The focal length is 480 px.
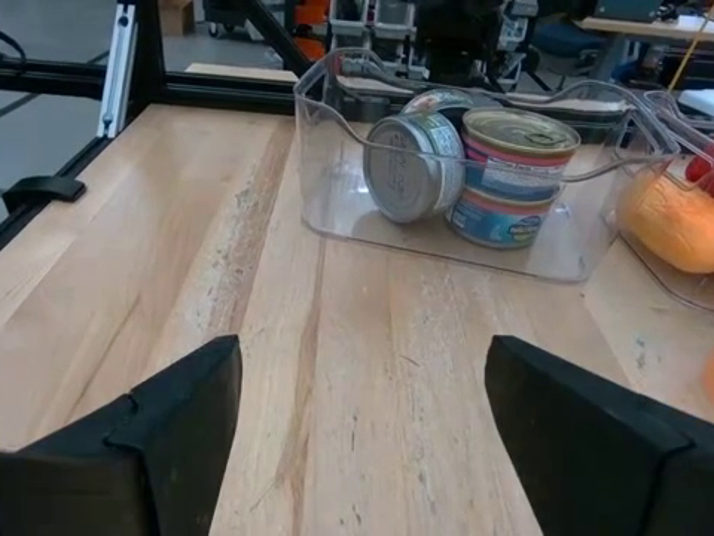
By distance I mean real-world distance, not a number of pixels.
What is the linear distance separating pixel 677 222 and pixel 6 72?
74.8 cm

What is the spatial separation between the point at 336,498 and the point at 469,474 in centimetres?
6.9

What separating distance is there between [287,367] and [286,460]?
0.06m

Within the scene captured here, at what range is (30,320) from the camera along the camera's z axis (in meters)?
0.29

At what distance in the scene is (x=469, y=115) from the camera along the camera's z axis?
1.287 ft

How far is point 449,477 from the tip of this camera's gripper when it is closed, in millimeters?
166

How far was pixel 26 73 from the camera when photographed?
1.887 feet

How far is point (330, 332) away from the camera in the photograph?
325 mm

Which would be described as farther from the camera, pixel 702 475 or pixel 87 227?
pixel 87 227

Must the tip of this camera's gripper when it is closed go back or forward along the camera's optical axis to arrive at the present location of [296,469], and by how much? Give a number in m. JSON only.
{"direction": "forward", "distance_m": 0.132}

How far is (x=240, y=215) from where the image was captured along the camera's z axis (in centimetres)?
42.7

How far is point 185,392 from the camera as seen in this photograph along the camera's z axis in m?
0.07

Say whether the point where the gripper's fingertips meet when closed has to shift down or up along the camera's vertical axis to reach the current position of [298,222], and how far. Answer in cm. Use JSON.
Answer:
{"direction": "up", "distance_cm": 6.0}

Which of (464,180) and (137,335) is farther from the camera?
(464,180)

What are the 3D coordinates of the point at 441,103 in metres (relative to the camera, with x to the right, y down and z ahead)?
(0.068, -0.134, 0.404)

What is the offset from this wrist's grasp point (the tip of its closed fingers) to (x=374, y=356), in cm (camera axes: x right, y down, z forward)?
(1.0, 3.8, 20.2)

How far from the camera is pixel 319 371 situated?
0.968 ft

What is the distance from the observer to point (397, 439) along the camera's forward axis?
26.1 cm

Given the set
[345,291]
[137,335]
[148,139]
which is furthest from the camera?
[148,139]

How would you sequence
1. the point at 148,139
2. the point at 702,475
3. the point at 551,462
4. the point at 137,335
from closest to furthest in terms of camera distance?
the point at 702,475 < the point at 551,462 < the point at 137,335 < the point at 148,139

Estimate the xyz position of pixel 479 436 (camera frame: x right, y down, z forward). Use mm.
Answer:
(66, 92, 268)

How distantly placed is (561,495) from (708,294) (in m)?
0.41

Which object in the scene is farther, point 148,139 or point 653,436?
point 148,139

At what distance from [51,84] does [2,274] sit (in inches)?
14.60

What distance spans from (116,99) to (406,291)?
401 mm

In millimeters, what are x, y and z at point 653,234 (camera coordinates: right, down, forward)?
(246, -28, 424)

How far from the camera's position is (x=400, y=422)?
271 millimetres
